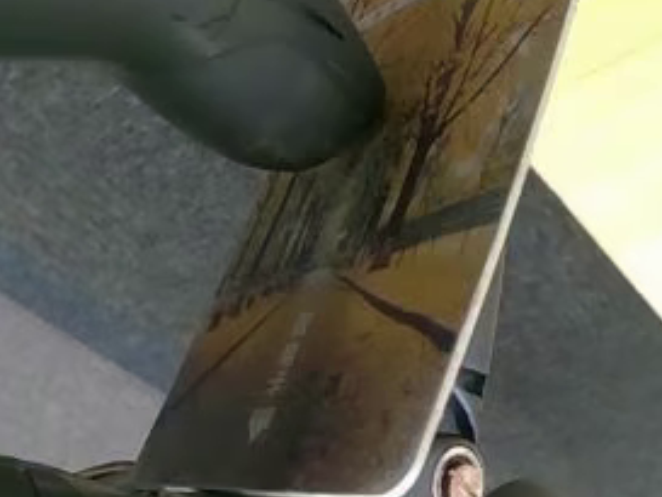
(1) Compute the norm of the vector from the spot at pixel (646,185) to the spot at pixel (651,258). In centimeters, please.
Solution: approximately 3.4 centimeters
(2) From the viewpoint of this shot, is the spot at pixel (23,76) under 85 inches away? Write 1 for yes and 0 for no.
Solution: 1
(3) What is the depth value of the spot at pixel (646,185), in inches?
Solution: approximately 12.1 inches
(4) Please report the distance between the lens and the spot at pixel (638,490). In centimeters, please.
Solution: approximately 199.5 centimeters
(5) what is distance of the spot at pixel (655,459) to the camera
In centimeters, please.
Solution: approximately 189.8 centimeters
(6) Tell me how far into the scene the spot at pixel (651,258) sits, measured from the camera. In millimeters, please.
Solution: approximately 332 millimeters
